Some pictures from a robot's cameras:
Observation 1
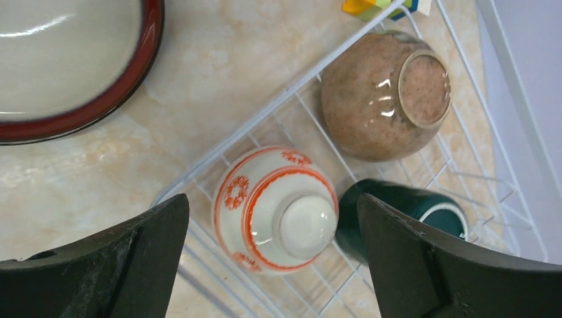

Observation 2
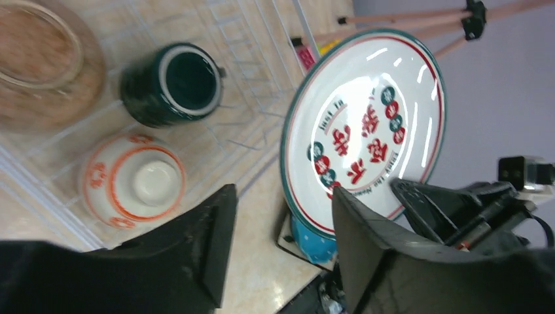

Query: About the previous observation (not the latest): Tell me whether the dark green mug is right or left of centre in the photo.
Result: Right
